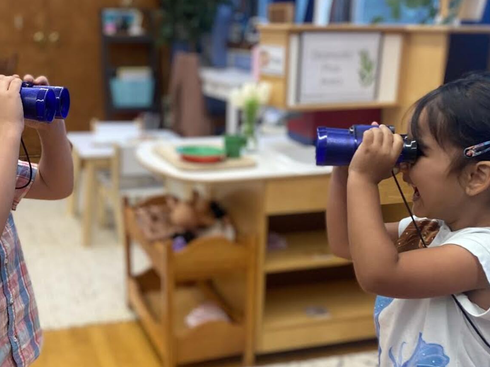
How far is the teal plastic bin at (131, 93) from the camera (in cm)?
555.1
